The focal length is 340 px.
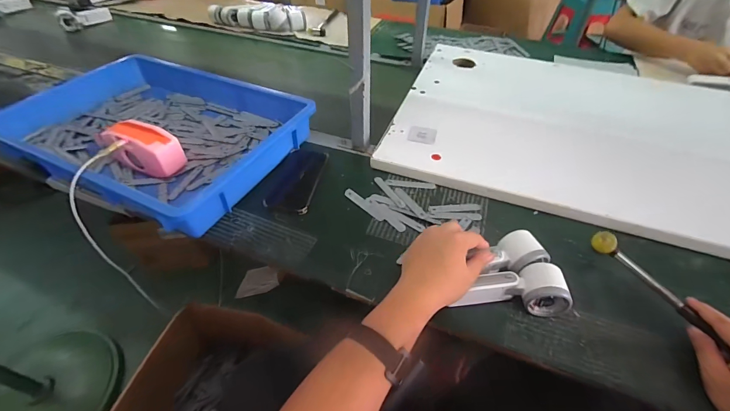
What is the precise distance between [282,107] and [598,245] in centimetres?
64.9

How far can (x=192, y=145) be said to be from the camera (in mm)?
738

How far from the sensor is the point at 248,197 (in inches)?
24.91

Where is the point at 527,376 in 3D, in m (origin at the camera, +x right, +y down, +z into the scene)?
(0.290, 0.306, 0.613)

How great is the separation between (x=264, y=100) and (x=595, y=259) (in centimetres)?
72.3

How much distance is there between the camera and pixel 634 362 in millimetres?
431

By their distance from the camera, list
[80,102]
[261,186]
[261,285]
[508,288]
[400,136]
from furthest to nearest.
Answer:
[261,285], [80,102], [400,136], [261,186], [508,288]

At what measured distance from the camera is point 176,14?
1.540 meters

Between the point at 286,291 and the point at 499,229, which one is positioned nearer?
the point at 499,229

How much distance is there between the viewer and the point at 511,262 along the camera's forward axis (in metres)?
0.500

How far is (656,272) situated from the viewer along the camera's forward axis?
21.65 inches

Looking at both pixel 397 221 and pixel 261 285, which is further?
pixel 261 285

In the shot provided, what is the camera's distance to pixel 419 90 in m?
0.851

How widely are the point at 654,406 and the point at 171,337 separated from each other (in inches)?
34.99

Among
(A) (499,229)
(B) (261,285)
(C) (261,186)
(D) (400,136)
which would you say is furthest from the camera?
(B) (261,285)

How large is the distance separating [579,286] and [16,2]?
2.165 meters

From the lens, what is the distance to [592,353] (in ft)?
1.454

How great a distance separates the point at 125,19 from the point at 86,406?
4.908ft

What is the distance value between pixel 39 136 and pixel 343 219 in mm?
701

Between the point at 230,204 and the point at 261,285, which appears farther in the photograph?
the point at 261,285

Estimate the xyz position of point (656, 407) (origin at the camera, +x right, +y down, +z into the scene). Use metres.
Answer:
(0.341, 0.236, 0.401)

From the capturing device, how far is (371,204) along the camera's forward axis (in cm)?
61.9

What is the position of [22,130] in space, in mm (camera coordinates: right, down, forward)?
(-732, -159, 733)
